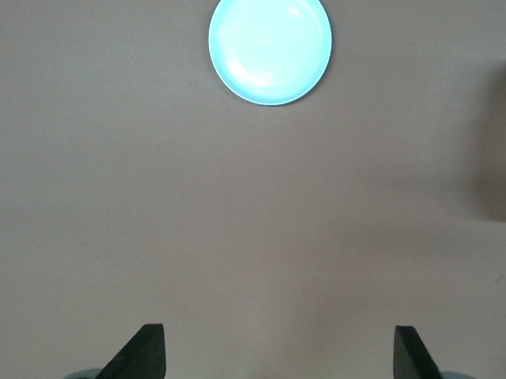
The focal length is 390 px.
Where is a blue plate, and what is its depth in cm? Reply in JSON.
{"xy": [270, 30], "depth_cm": 58.9}
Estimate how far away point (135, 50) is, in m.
0.606
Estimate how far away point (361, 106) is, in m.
0.617
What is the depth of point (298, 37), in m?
0.590
